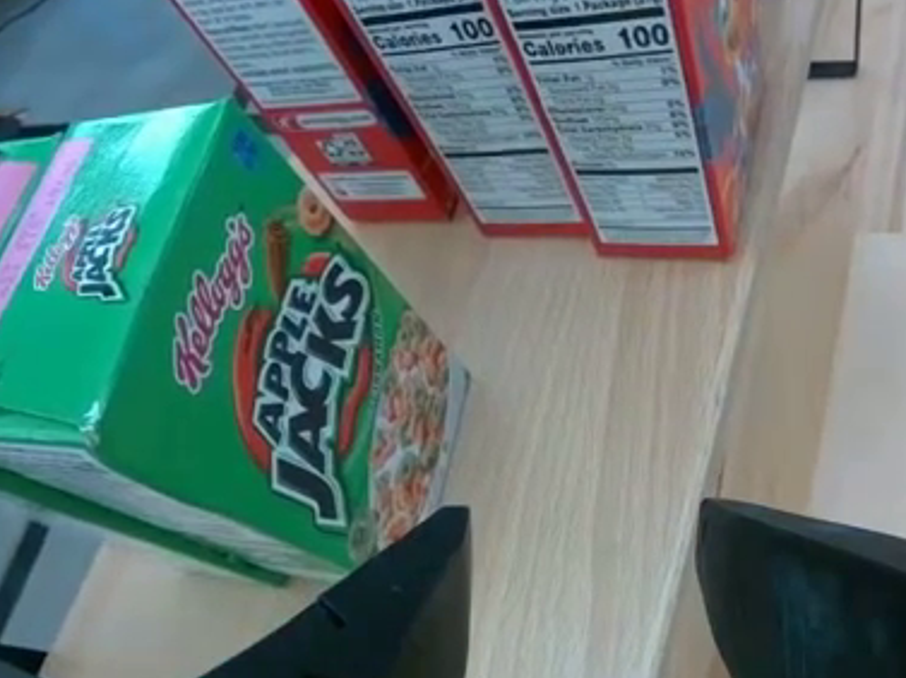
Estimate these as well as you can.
The off-center distance of the green cereal box located at (200, 371) from the gripper centerline is 2.9 inches left.
The red cereal box located at (414, 8) lies roughly 5.7 inches from the fingertips.
In this image, the depth of the green cereal box located at (200, 371) is roughly 6.2 inches.
The up/down move of the end effector in its own frame that lines it up with the green cereal box located at (200, 371) is 0.3 inches up.
